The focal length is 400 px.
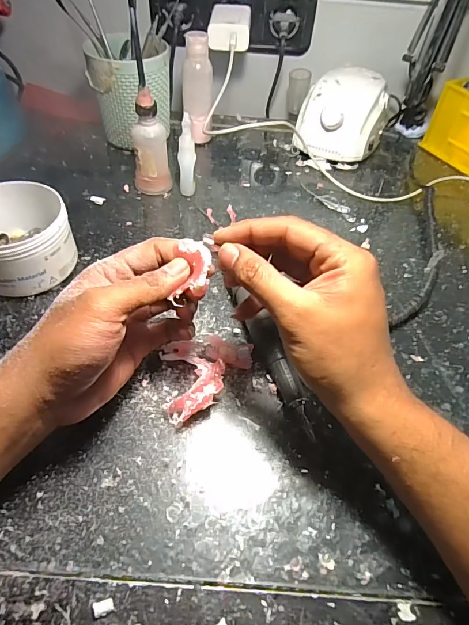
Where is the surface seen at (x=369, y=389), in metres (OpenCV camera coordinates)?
(0.074, 0.043, 0.221)

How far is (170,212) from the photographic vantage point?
1.490 feet

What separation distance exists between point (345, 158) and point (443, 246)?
0.567 feet

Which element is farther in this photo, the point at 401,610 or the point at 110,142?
the point at 110,142

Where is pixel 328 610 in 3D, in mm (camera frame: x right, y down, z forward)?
(54, 171, 229)

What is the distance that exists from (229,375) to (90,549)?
148 millimetres

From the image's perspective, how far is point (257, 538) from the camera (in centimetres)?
24.9

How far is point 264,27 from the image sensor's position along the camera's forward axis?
21.78 inches

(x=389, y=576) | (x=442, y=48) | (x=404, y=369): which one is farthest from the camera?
(x=442, y=48)

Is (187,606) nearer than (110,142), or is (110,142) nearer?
(187,606)

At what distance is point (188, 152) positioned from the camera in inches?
17.51

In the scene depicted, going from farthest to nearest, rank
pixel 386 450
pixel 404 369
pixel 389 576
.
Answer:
pixel 404 369
pixel 389 576
pixel 386 450

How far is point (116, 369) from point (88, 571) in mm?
119

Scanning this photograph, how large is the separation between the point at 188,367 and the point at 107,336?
0.104m

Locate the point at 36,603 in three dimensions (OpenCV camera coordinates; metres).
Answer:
(-0.111, 0.162, 0.224)

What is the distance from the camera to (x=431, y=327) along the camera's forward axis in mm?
368

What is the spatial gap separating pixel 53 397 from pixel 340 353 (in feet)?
0.540

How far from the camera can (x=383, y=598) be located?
0.235 meters

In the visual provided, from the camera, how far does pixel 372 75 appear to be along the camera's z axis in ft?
1.792

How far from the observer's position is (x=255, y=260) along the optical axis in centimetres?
23.8

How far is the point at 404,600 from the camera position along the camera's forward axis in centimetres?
23.5

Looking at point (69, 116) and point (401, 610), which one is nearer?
point (401, 610)

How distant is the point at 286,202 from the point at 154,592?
1.306 ft
